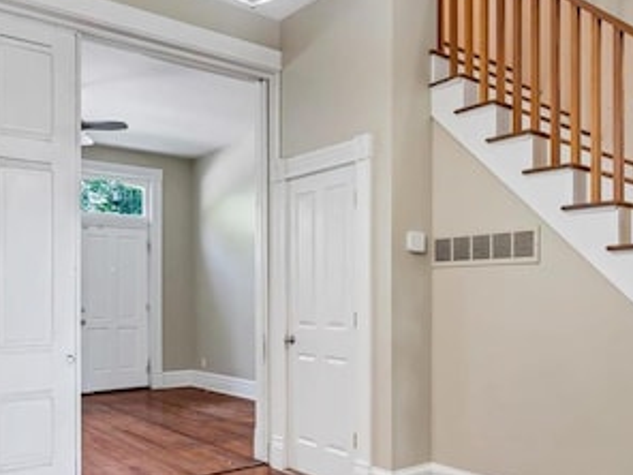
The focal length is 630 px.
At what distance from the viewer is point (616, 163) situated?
280cm

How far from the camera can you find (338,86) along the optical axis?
4.25 meters

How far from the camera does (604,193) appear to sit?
3241mm

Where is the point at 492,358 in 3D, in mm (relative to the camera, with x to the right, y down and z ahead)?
(1011, 690, 3436)

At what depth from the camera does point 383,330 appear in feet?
12.3

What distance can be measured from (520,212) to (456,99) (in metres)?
0.86

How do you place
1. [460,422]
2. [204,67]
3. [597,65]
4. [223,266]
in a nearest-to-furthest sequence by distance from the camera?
1. [597,65]
2. [460,422]
3. [204,67]
4. [223,266]

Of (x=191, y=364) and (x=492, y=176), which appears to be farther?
(x=191, y=364)

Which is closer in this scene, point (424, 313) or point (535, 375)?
point (535, 375)

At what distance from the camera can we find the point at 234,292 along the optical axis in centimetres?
836

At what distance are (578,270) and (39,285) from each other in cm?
308

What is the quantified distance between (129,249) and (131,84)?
3.15 m

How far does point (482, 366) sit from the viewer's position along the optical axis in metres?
3.50

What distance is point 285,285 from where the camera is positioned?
461 centimetres

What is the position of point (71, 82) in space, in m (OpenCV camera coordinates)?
(-1.40, -0.90, 4.22)

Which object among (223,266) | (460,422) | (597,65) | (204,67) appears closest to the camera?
(597,65)

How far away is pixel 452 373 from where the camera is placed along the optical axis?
12.1 feet

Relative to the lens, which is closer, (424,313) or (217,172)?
(424,313)

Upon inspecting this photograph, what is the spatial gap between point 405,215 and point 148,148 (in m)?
5.72

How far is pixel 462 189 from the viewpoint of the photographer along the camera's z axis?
3706 millimetres

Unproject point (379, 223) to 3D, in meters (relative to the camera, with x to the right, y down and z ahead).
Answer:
(0.40, -0.08, 3.83)

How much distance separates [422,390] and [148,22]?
287 cm

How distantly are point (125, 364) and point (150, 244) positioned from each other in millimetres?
1610
